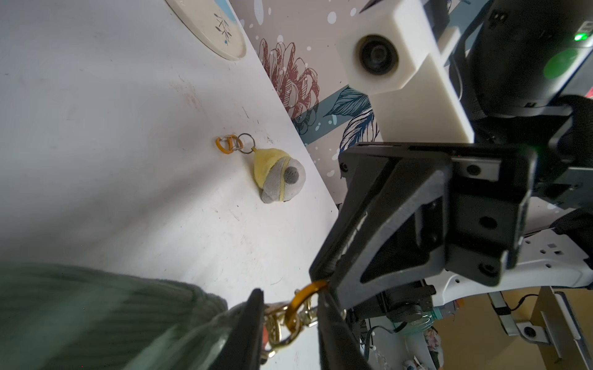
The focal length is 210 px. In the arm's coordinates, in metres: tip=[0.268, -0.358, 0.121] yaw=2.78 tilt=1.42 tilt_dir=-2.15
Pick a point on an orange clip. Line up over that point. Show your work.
Orange clip: pixel (304, 296)
Spot straight below the gripper: (269, 305)
Gap right in the image: about 0.011 m
Gap up in the image: about 0.004 m
Image right, in the arm's axes = (cos(yaw), sin(yaw)) = (cos(2.78), sin(2.78)) = (-0.935, 0.354)
Image up, in the arm's axes = (-sin(yaw), cos(yaw)) = (-0.354, -0.935)
Move = gap right * image right + gap up * image up = 0.011 * (-0.935, 0.354) + 0.004 * (-0.354, -0.935) = (-0.012, 0.000) m
Target = tip + move = (0.268, -0.358) + (-0.012, 0.000) = (0.256, -0.358) m
Length of the move = sqrt((-0.012)^2 + 0.000^2) = 0.012 m
Lined up to begin with (within 0.02 m)? 0.012 < 0.02, so yes
